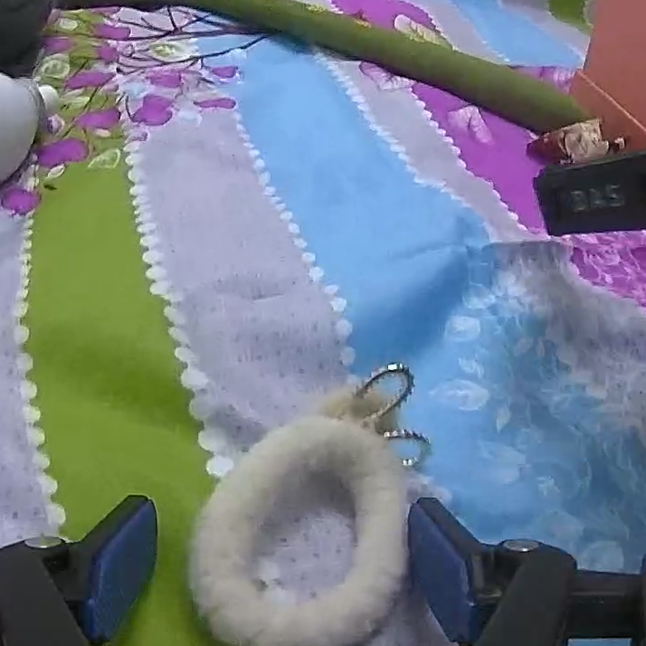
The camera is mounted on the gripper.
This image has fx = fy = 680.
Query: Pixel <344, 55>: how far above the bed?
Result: approximately 0.0 centimeters
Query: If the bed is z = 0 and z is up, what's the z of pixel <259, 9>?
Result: approximately 2.0 centimeters
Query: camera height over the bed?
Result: approximately 15.1 centimeters
